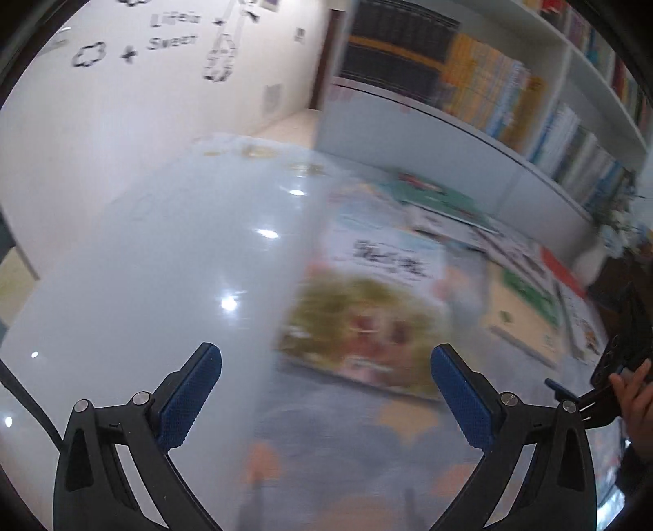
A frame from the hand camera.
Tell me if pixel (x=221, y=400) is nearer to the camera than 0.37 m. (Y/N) Y
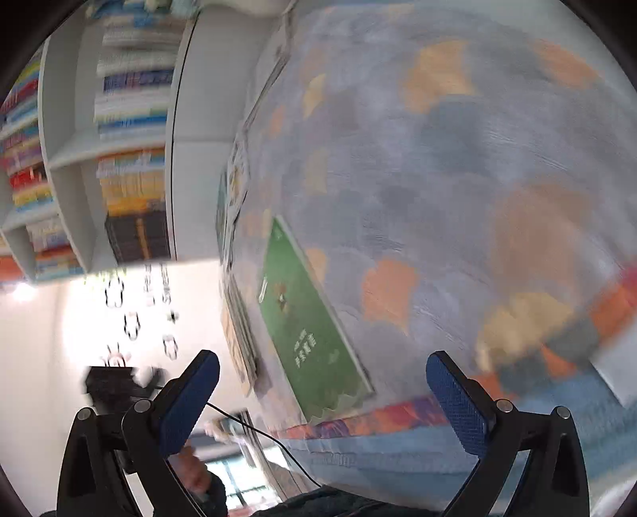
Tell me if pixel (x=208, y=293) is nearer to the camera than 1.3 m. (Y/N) N
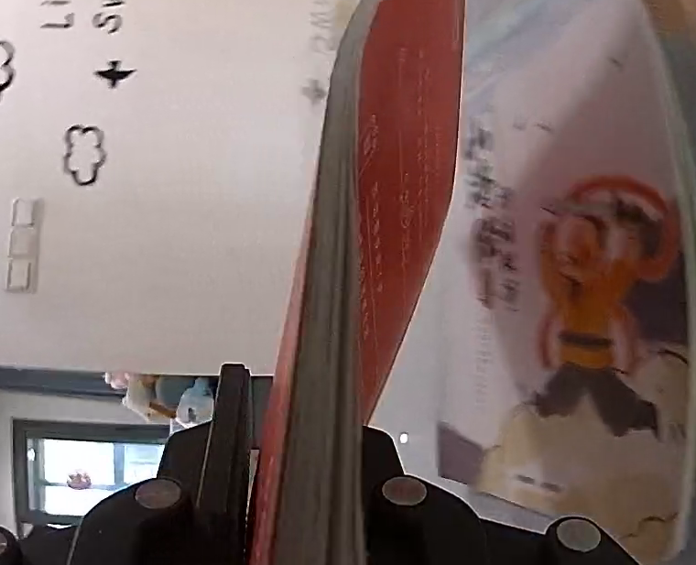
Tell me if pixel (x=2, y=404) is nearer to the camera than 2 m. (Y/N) N
